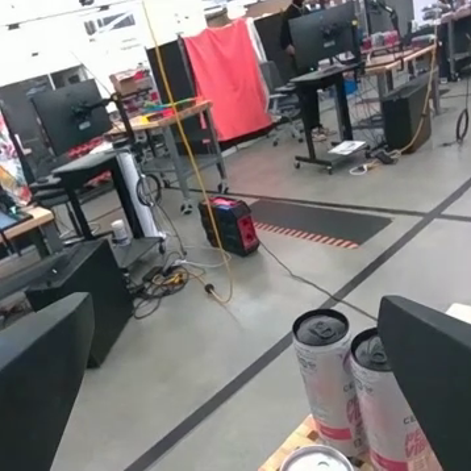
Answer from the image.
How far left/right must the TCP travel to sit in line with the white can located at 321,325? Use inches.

Right 4.2in.

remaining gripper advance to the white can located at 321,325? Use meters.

0.261m.

